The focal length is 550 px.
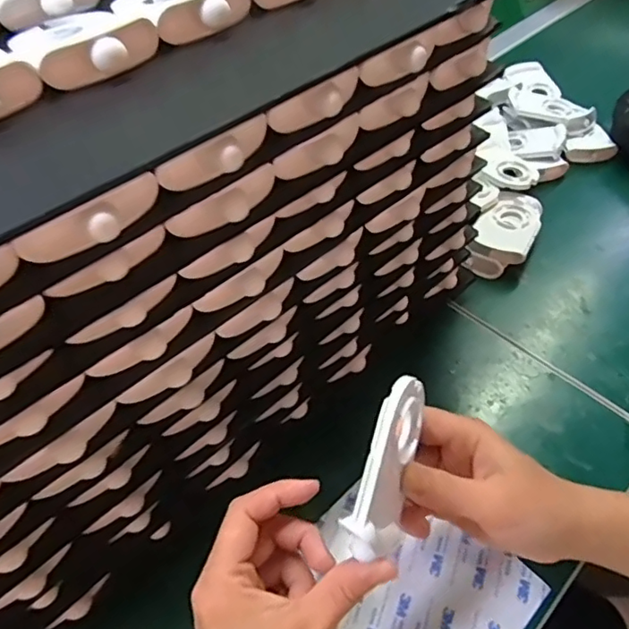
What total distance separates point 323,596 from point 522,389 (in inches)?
9.20

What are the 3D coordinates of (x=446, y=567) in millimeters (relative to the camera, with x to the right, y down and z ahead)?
(86, 163, 363)

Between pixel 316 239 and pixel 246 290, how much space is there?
0.054 metres

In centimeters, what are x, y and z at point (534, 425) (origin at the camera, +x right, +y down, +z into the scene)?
(16.7, 8.4, 40.9)

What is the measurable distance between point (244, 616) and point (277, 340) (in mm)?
145

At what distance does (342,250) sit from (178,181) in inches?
4.92

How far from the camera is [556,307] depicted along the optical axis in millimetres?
477

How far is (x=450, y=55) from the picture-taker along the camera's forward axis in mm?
315

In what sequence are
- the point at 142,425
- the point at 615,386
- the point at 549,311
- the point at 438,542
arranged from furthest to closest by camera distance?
1. the point at 549,311
2. the point at 615,386
3. the point at 438,542
4. the point at 142,425

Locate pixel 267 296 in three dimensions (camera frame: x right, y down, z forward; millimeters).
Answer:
(-26, -11, 325)

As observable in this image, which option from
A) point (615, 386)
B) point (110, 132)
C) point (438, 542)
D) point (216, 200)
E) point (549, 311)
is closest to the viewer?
point (216, 200)

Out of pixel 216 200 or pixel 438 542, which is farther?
pixel 438 542

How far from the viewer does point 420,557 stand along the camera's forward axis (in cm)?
36.9

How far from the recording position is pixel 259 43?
316mm

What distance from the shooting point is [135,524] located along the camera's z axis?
374mm

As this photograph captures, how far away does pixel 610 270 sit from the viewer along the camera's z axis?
49.2 cm

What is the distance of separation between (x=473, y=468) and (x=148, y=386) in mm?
185

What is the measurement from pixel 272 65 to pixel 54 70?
0.383ft

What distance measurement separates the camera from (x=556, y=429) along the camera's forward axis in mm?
404

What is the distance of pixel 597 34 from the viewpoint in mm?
1154

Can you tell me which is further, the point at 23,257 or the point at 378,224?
the point at 378,224

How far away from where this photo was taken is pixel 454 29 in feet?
1.001
